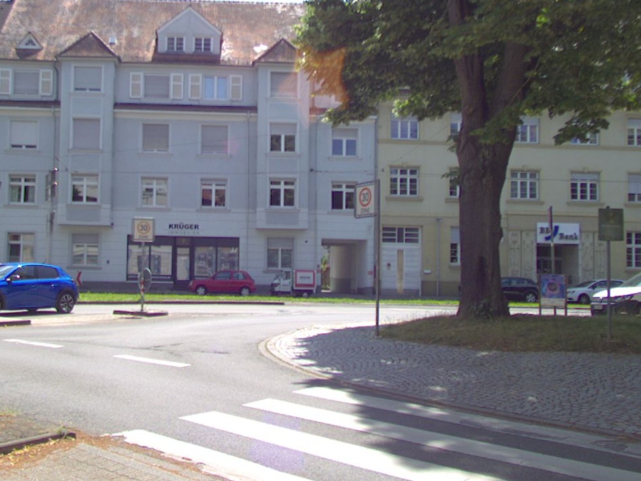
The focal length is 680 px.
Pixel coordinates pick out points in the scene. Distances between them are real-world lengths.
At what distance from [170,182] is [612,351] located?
105 ft

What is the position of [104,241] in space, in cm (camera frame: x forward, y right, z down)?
(3877, -1276, 8)

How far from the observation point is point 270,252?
4092 cm

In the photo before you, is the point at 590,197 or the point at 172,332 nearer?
the point at 172,332

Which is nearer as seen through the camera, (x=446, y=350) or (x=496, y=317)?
(x=446, y=350)

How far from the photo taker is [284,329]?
1616 centimetres

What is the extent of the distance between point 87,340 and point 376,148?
31.5 meters

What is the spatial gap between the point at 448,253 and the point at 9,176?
87.5ft

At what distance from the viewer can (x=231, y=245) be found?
133ft

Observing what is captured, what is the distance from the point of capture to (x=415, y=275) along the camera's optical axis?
1667 inches

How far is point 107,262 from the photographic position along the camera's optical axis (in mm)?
38746

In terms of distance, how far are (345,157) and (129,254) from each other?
559 inches

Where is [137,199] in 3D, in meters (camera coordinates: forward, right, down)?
(39.25, -10.86, -2.37)

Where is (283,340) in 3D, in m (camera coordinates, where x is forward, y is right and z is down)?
(13.32, -0.76, 1.90)

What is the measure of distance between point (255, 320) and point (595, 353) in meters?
9.78

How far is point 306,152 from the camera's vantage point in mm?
40299

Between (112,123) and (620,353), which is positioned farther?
(112,123)

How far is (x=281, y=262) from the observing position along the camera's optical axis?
134 feet

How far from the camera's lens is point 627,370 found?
9.43m

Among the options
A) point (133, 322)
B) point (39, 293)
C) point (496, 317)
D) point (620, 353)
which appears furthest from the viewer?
point (39, 293)

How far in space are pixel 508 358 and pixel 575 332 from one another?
7.46ft

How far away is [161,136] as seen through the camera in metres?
39.8

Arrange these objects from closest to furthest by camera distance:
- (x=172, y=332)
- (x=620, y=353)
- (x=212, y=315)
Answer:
1. (x=620, y=353)
2. (x=172, y=332)
3. (x=212, y=315)
